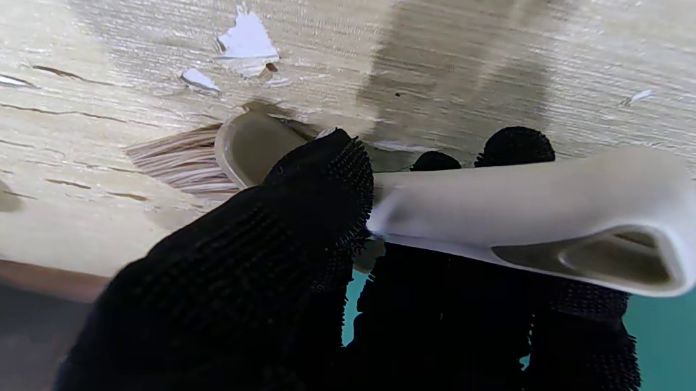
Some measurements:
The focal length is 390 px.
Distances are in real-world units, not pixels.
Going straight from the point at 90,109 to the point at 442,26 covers 0.118m.
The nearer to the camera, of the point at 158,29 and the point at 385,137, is the point at 158,29.
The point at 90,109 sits 0.131m from the camera.
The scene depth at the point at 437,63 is 0.090m.
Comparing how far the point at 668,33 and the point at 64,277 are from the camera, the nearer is the point at 668,33.
